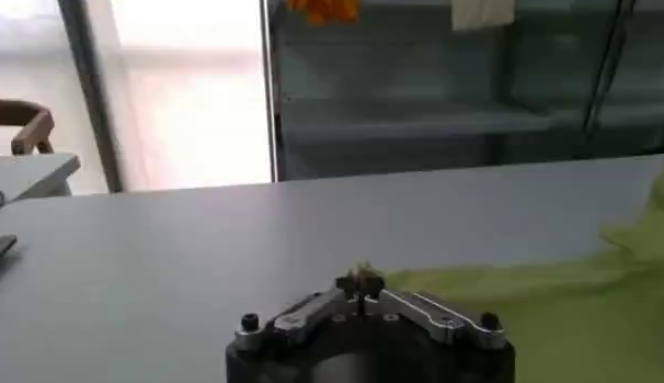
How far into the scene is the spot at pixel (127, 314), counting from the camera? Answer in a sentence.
Looking through the camera, the spot at pixel (127, 314) is about 10.8 in away.

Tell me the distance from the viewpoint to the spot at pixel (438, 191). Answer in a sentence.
The spot at pixel (438, 191) appears at a camera distance of 19.0 in.

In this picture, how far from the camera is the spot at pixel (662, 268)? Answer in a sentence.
In this image, the depth of the spot at pixel (662, 268) is roughly 12.2 in.

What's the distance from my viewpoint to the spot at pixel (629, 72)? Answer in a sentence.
The camera is separated from the spot at pixel (629, 72) by 62.2 in.

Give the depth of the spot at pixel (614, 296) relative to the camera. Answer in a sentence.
From the look of it, the spot at pixel (614, 296) is 11.3 in from the camera.

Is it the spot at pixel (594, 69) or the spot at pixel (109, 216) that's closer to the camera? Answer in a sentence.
From the camera's viewpoint, the closer of the spot at pixel (594, 69) and the spot at pixel (109, 216) is the spot at pixel (109, 216).

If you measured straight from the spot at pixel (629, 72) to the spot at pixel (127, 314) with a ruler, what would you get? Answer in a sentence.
A straight line from the spot at pixel (629, 72) to the spot at pixel (127, 314) would be 81.3 in long.

